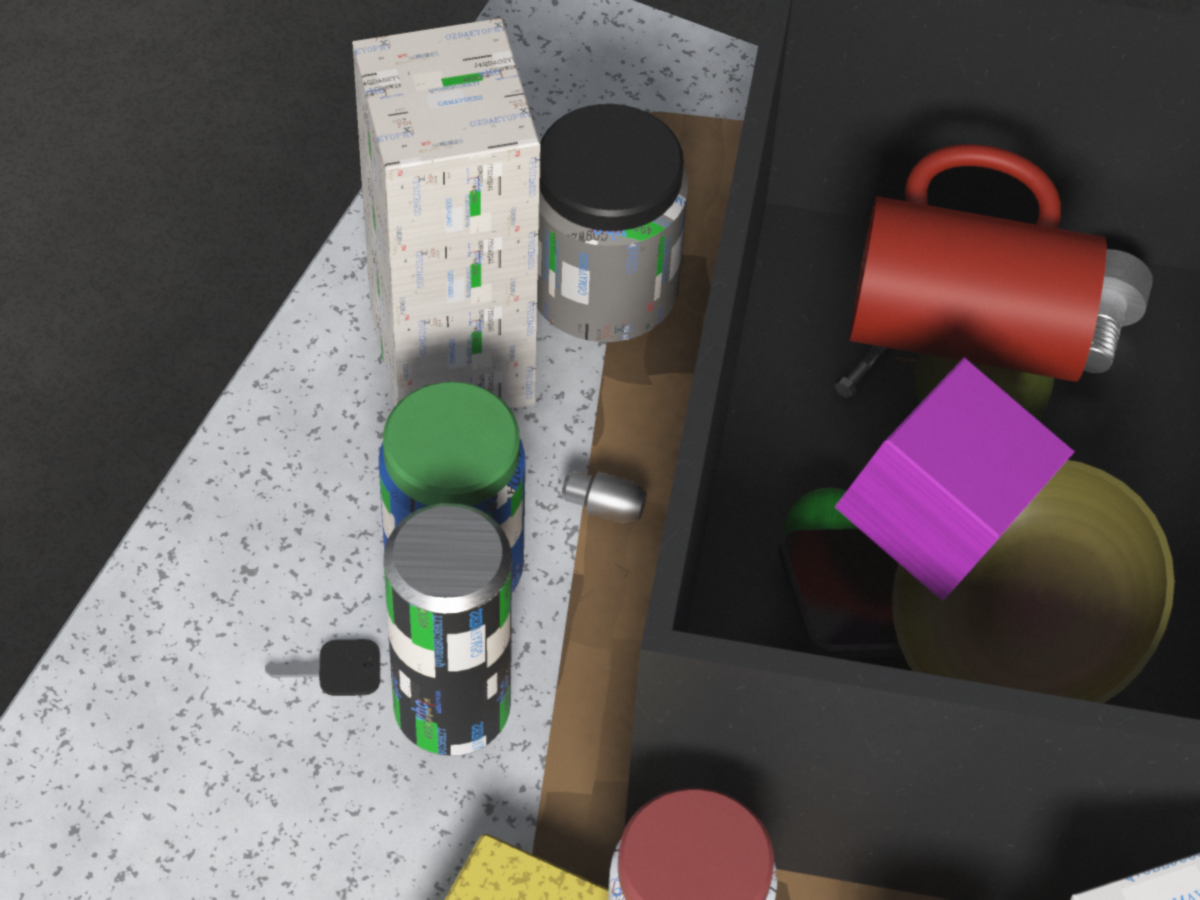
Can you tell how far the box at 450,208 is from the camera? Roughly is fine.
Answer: 46 inches.
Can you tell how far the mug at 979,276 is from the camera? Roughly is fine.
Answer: 47 inches.
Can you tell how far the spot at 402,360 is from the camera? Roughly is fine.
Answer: 49 inches.
